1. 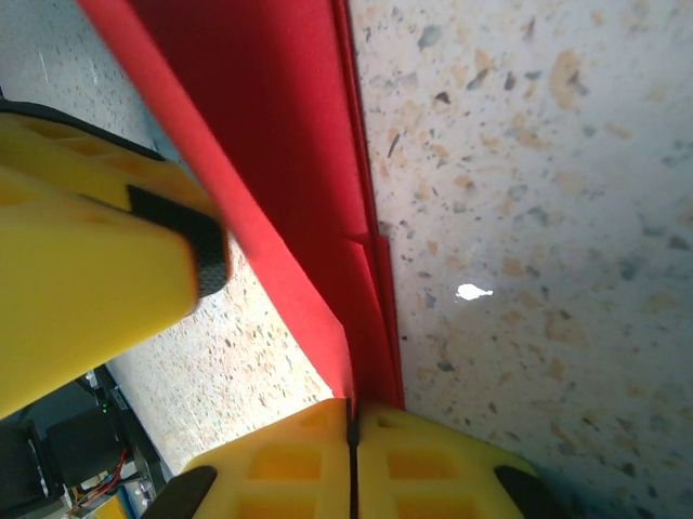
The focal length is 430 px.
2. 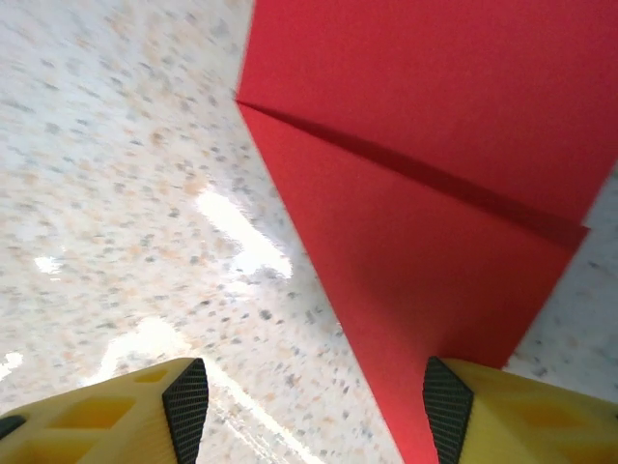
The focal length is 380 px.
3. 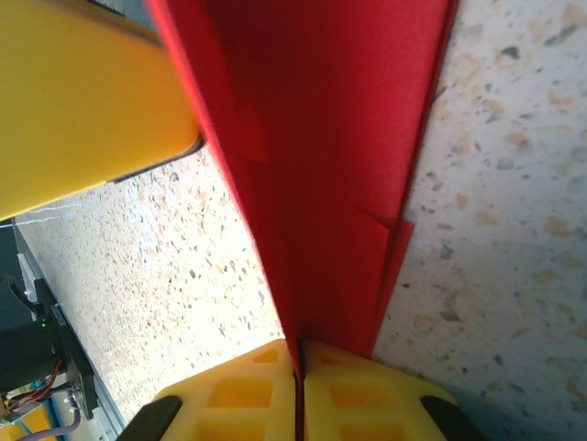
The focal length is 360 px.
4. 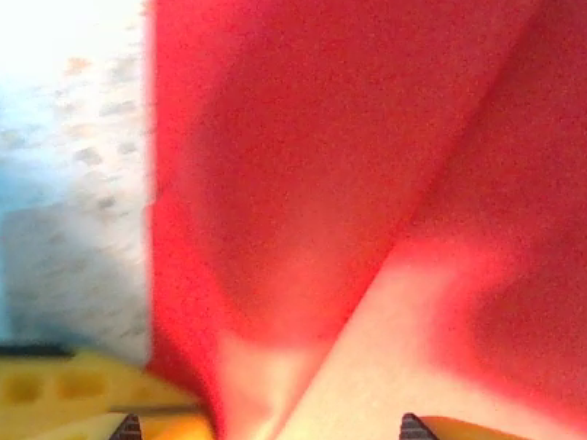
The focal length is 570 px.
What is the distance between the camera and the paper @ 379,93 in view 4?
0.09 meters
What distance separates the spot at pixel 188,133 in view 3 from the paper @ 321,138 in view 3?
0.03 meters
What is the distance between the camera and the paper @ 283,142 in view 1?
0.08 meters
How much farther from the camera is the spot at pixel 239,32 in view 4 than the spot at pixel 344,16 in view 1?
0.03 meters
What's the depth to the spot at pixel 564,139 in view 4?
0.08 meters
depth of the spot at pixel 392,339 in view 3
0.07 meters
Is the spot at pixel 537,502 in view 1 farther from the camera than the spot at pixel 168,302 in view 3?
no
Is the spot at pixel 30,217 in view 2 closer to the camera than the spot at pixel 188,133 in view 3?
no
